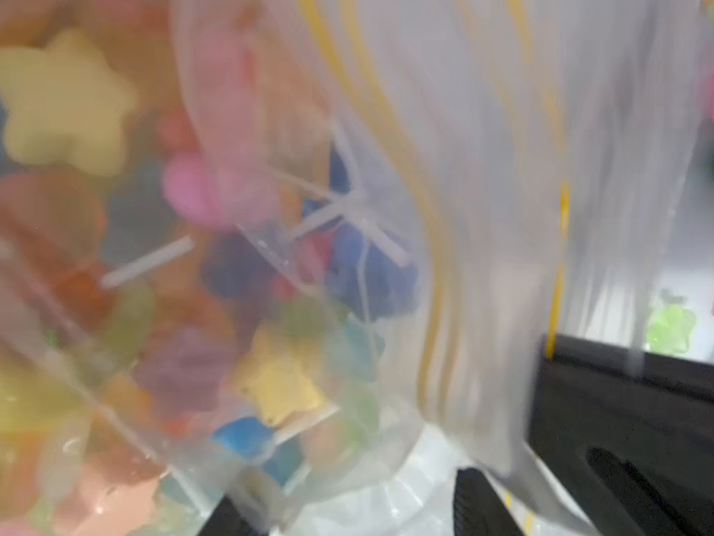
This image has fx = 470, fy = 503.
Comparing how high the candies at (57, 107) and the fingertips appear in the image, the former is higher.
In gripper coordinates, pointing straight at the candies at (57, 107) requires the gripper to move up.
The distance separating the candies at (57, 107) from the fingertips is 8.9 centimeters.
